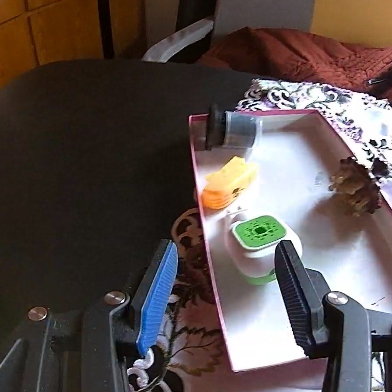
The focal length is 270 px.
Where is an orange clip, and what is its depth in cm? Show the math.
Pixel: (230, 184)
Opposite edges: (216, 170), (238, 196)
Apparent size = sqrt((238 - 216)^2 + (196 - 170)^2) = 34 px
Actual size ≈ 3.5 cm
Distance = focal length * actual size / apparent size = 270 * 3.5 / 34 = 27.8 cm
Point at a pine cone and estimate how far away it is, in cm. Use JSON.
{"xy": [356, 184], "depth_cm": 23.9}
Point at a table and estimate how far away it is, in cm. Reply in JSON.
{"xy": [65, 148], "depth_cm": 33.9}
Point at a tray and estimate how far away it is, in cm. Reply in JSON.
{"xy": [341, 249], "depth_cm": 23.8}
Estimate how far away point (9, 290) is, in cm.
18.5
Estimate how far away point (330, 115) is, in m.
0.423
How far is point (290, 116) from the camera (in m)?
0.372
